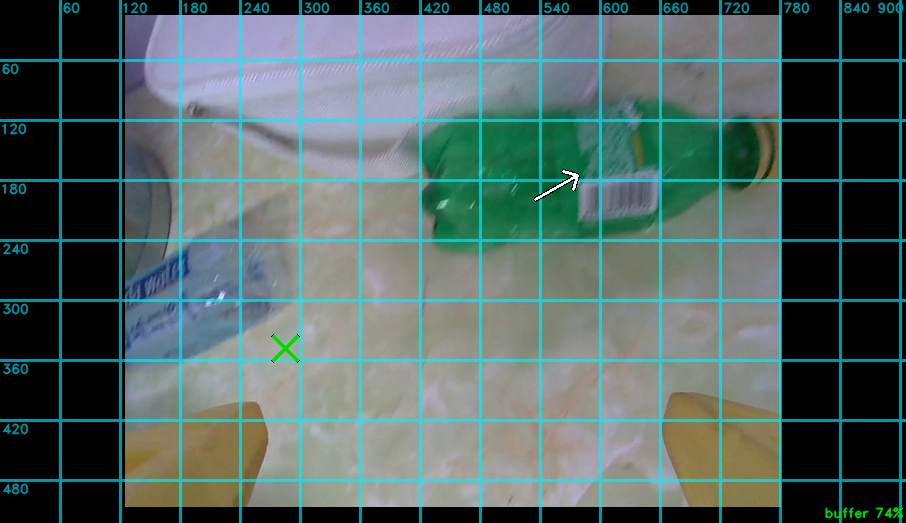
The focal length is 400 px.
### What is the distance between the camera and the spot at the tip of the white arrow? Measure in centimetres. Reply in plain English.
I'd say 16.0 cm.

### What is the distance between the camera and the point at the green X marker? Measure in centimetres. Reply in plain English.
26.7 cm, roughly.

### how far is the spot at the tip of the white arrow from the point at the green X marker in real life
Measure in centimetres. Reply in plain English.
Just about 21.7 cm.

